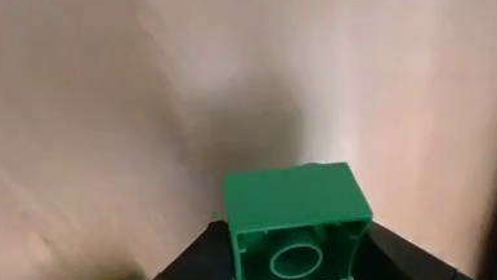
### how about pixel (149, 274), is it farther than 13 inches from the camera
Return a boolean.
false

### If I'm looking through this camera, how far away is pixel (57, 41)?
9.2 centimeters

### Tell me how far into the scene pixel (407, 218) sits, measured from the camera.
15.5 centimeters

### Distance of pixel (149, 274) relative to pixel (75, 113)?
6.5 centimeters

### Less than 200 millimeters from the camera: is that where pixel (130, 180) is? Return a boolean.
true

